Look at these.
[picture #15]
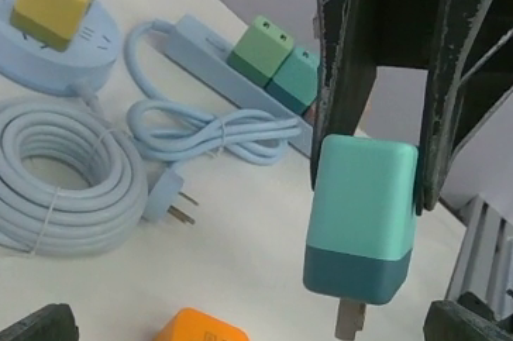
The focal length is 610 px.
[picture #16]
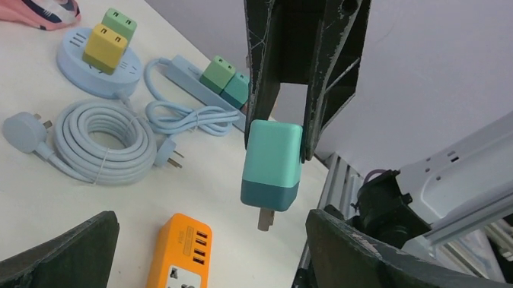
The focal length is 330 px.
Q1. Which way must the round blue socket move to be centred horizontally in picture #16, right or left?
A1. right

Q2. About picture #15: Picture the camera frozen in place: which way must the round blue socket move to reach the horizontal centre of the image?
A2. right

